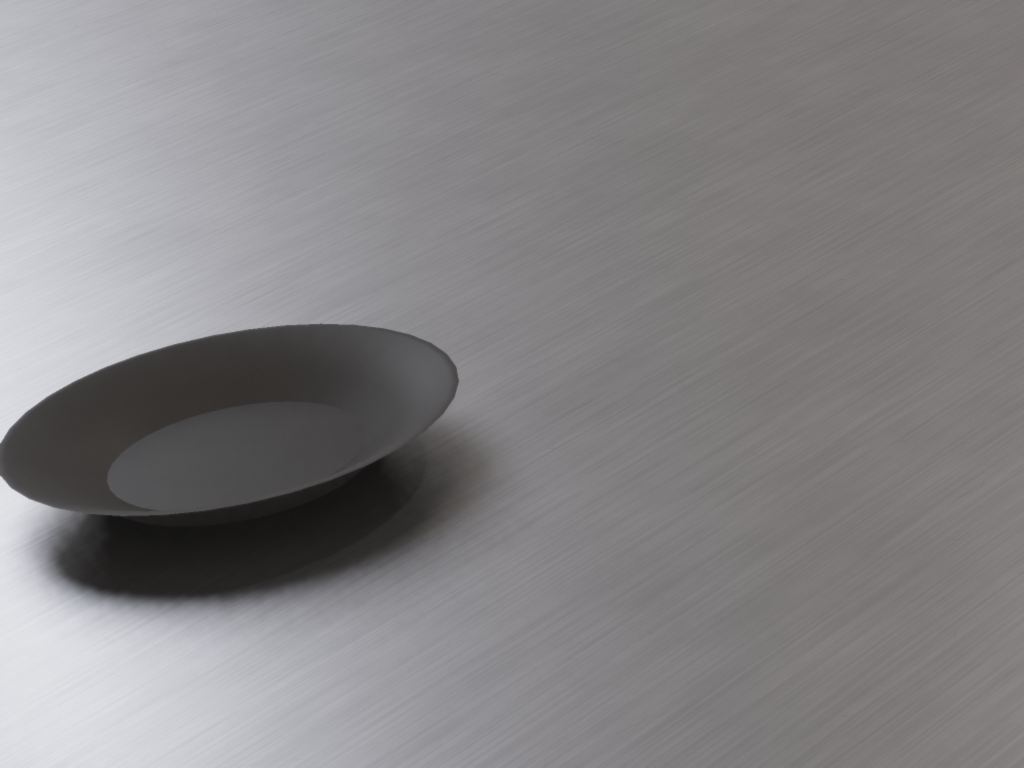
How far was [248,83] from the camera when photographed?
1.48 metres

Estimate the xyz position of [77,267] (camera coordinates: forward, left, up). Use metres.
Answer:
(1.252, 0.185, 0.050)

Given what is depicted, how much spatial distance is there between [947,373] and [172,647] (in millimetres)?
287

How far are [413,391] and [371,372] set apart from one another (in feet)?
0.10

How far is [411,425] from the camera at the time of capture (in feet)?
3.26

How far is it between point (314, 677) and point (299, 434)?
0.18 m

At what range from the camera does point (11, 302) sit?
48.13 inches

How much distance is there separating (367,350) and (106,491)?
4.52 inches

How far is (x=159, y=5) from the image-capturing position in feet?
5.46

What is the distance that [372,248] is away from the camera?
47.92 inches

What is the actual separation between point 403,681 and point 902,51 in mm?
602

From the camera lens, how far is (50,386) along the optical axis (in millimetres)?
1124

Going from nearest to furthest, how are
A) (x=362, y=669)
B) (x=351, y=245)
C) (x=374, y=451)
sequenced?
(x=362, y=669) → (x=374, y=451) → (x=351, y=245)

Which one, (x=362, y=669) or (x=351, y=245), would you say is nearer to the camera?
(x=362, y=669)

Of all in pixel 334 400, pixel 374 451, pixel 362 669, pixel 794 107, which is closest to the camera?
pixel 362 669

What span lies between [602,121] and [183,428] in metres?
0.35

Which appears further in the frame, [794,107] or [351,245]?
[794,107]

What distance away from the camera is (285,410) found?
105.4 centimetres

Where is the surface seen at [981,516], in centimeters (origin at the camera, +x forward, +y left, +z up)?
(89.8, -14.4, -4.1)

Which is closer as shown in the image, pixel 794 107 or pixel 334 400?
pixel 334 400

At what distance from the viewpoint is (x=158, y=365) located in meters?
1.08

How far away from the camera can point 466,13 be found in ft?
5.07

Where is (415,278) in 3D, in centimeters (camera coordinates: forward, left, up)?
(117.5, 3.9, 4.2)
